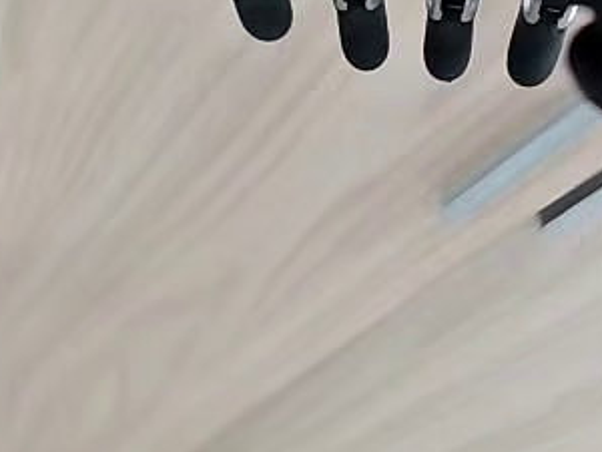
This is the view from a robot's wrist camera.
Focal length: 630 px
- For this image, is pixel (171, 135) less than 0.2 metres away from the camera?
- No
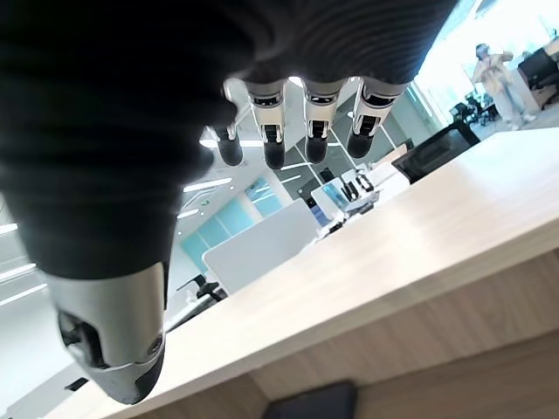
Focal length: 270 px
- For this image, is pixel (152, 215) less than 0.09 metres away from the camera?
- Yes
